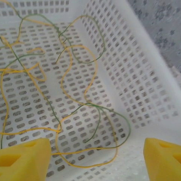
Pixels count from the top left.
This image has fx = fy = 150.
When pixel (x=166, y=140) and pixel (x=82, y=60) are compared by distance to the camera, the closer is pixel (x=166, y=140).
When the white perforated plastic basket @ (x=142, y=75) and pixel (x=58, y=15) are compared by distance to the camera, the closer is the white perforated plastic basket @ (x=142, y=75).
When pixel (x=83, y=106) and pixel (x=165, y=99) are compared by distance to the camera, the closer is pixel (x=165, y=99).
Looking through the camera, pixel (x=155, y=100) is about 8 in away.
